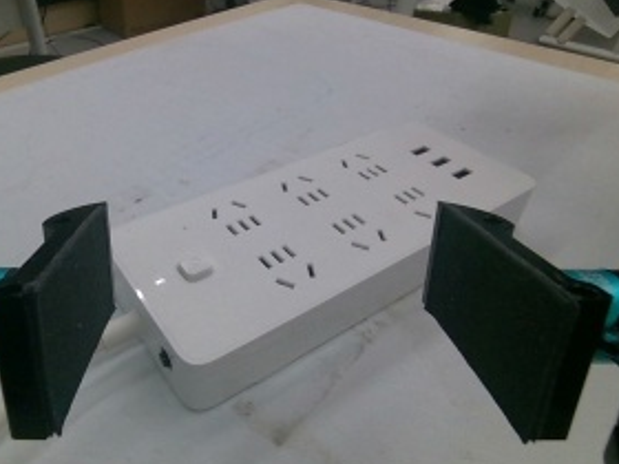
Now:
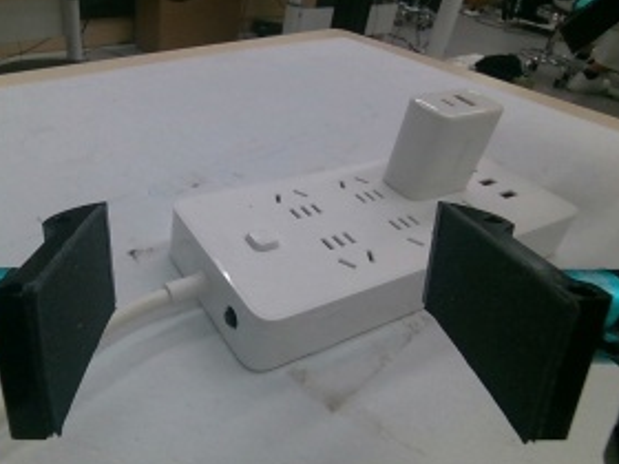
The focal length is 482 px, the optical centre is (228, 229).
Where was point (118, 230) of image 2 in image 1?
hidden
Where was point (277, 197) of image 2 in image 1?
[213, 212]
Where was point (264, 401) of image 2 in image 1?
[207, 443]
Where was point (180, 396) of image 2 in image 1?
[118, 451]
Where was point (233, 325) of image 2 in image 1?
[168, 367]
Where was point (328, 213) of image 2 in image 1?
[267, 224]
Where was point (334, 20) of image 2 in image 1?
out of view
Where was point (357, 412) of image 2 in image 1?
[304, 443]
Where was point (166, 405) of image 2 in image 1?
[104, 463]
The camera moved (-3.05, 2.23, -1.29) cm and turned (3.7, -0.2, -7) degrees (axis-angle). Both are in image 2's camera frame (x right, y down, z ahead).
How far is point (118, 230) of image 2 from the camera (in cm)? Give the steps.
Match in image 1: hidden, so can't triangulate
Depth by eye ≈ 25.6 cm
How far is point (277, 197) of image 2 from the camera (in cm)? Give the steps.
Match in image 1: (213, 212)
Lens distortion: small
With the camera's turn undone = (213, 212) rotated by (-3.7, 0.2, 7) degrees = (215, 241)
Parallax in x = 215 − 277 = -62 px
Pixels from centre = 215 − 228 = -13 px
Depth = (focal length × move right − pixels from centre × move ahead) / parallax = (482 × (-3.05) − (-13) × (-1.29)) / (-62) = (-1470.1 − 16.77) / (-62) = -1486.87 / (-62) = 24.0 cm
